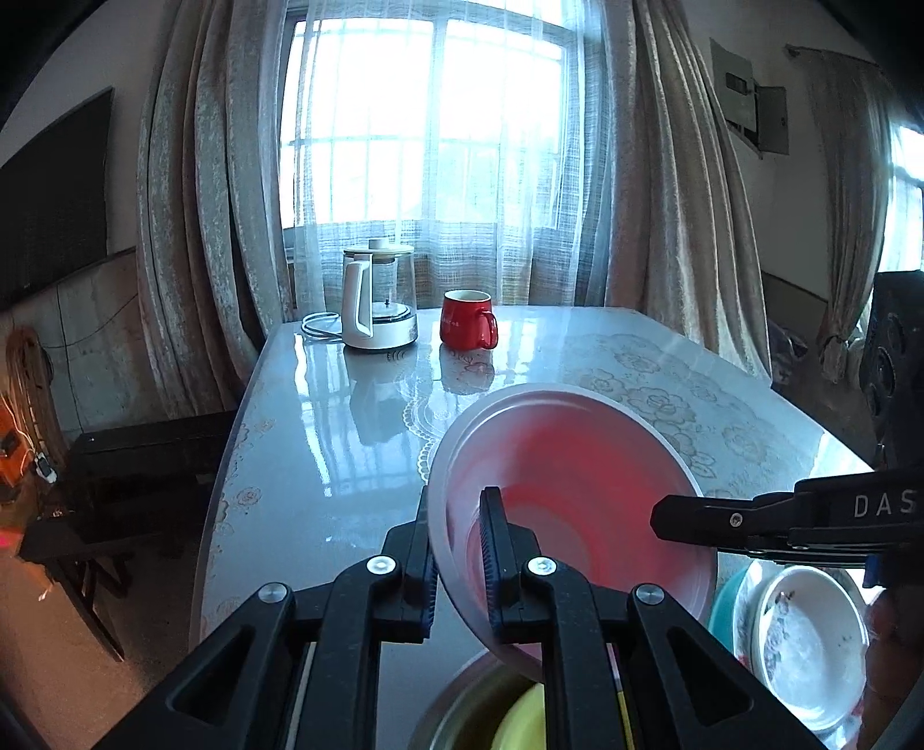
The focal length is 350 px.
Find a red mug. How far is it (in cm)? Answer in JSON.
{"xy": [466, 327], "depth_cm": 55.4}
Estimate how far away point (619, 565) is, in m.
0.14
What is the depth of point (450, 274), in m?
1.00
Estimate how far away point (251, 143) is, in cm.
57.1
